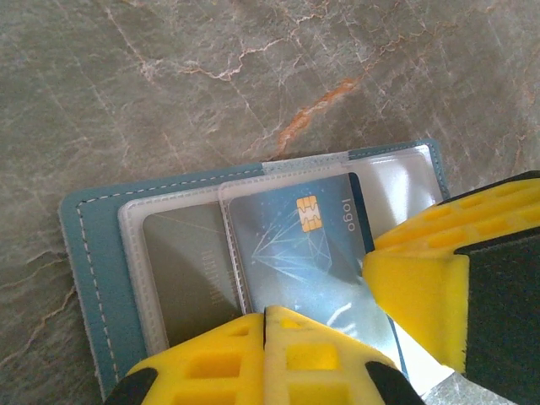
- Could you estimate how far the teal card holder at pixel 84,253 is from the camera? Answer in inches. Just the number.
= 3.2
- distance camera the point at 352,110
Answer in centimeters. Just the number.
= 14.2
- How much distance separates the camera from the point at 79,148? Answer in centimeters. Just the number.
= 8.7
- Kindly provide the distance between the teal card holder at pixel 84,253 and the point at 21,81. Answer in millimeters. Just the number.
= 46
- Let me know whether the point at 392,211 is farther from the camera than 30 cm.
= No
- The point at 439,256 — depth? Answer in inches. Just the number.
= 3.5
